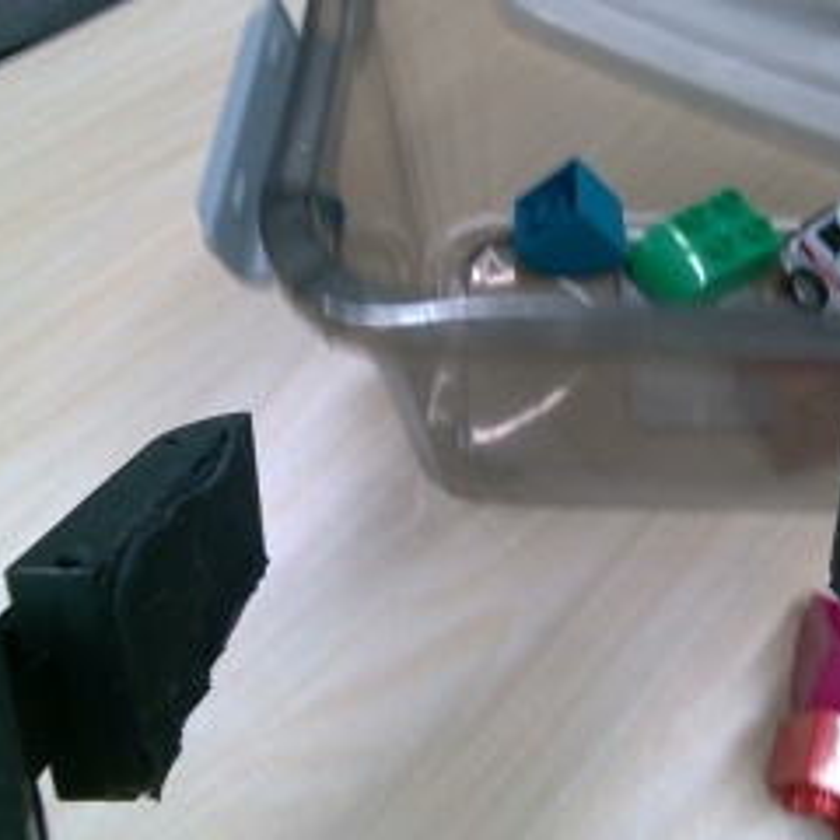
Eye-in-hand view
(1) What's the actual width across the blue brick located at (572, 218)? Answer in centimeters.
Solution: approximately 4.1 centimeters
